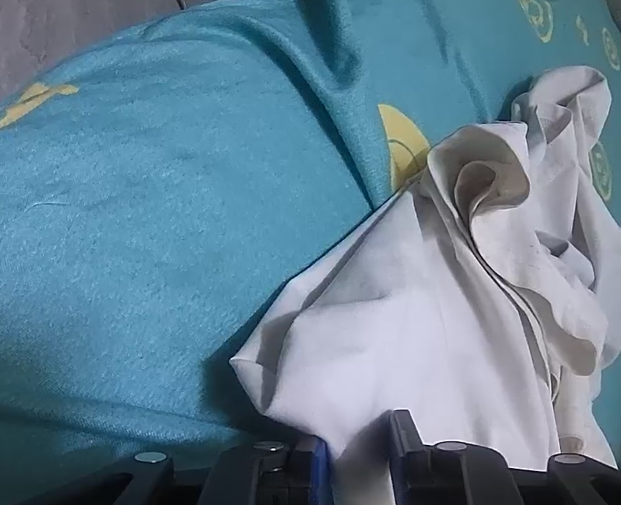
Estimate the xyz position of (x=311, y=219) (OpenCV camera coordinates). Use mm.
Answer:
(1, -13, 215)

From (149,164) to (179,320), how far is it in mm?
54

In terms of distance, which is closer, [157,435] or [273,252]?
[157,435]

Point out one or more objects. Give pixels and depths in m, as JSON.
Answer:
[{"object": "crumpled white garment", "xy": [474, 296], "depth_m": 0.204}, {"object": "teal bed blanket", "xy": [53, 195], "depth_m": 0.151}]

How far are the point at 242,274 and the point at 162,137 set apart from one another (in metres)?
0.057

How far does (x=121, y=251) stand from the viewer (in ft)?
0.524

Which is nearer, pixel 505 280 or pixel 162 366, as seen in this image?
pixel 162 366

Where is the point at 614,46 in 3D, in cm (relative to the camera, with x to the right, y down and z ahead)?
(51.6, -37.2, 78.3)

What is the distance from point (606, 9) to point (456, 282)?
2.976 ft

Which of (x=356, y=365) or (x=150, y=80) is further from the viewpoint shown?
(x=150, y=80)

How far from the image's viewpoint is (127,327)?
0.503ft

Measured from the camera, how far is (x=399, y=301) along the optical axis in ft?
0.577

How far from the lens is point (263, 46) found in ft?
0.761

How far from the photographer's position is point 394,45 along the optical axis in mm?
289

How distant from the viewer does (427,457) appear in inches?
4.19

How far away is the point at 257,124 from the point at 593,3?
80.3 cm

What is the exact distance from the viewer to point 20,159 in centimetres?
15.0

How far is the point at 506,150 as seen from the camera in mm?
203
